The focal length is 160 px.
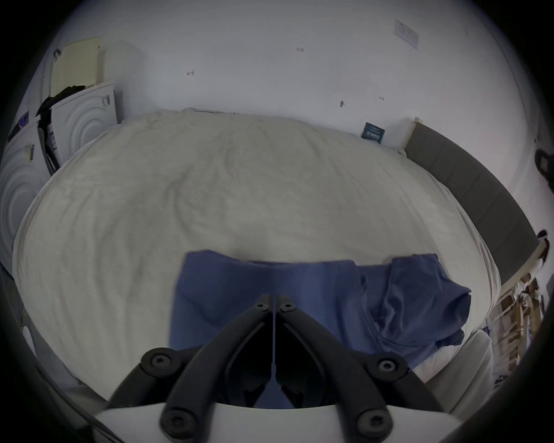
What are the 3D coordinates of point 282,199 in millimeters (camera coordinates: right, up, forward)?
(9, 38, 275)

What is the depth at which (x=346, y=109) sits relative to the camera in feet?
2.781

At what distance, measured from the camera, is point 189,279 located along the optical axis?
15.4 centimetres

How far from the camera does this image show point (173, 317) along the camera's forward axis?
12.4 centimetres

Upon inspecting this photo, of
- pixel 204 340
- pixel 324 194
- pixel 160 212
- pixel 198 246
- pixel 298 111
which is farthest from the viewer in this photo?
pixel 298 111

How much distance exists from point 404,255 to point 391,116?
3.847 ft

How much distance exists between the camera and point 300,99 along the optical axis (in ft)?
2.671

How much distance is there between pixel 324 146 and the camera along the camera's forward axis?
0.530m

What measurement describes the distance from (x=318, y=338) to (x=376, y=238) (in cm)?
25.3

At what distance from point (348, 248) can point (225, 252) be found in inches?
6.84

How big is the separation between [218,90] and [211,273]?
107.8cm

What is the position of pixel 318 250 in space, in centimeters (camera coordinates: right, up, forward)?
(5.6, -3.9, 21.8)

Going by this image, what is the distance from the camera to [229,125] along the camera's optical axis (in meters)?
0.551

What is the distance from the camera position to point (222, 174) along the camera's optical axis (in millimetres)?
295

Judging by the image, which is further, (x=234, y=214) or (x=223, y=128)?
(x=223, y=128)

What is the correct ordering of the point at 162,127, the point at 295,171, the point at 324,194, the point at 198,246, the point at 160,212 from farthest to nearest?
the point at 162,127 → the point at 295,171 → the point at 324,194 → the point at 160,212 → the point at 198,246

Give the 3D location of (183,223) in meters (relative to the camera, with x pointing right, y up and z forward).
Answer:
(-0.131, -0.002, 0.205)

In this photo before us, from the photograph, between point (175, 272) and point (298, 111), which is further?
point (298, 111)

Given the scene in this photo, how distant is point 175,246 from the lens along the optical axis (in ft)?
0.591

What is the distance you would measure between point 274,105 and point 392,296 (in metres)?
1.071

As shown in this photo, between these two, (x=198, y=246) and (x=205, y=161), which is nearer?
(x=198, y=246)

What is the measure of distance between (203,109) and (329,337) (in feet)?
3.784

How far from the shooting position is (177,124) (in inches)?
20.16
